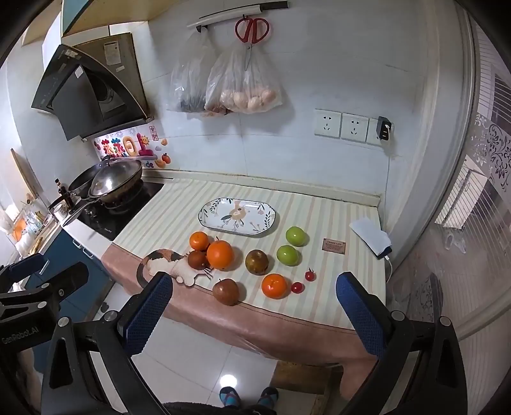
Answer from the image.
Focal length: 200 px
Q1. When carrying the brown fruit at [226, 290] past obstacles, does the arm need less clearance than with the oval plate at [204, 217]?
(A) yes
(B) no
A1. (A)

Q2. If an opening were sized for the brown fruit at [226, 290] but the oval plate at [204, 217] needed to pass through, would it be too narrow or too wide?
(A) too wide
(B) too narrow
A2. (B)

